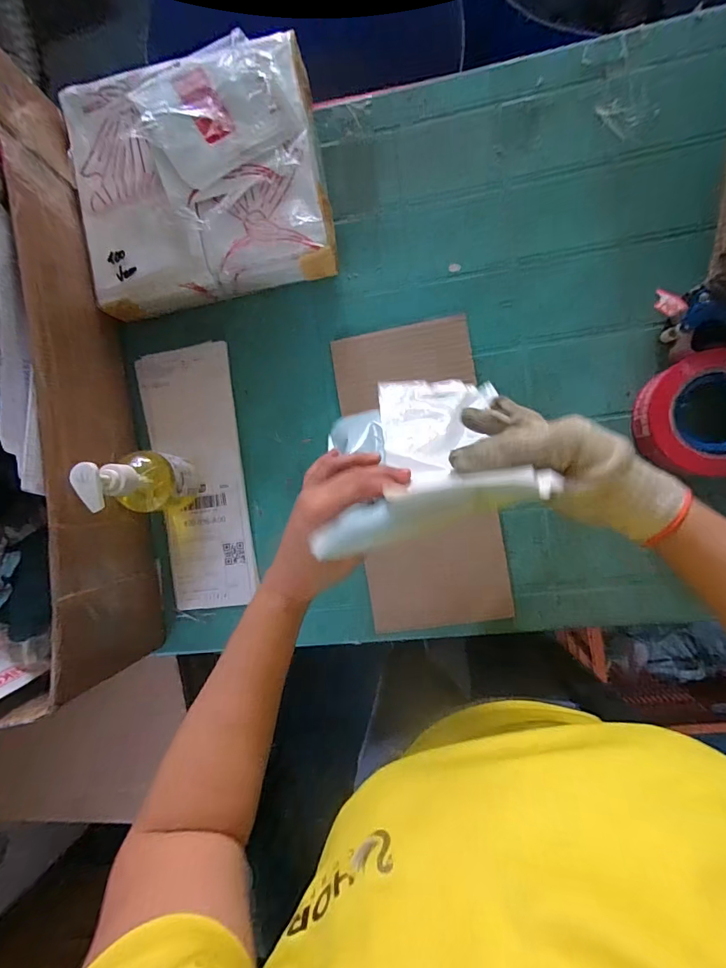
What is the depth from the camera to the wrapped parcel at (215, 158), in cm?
46.9
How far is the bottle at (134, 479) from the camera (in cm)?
44.8
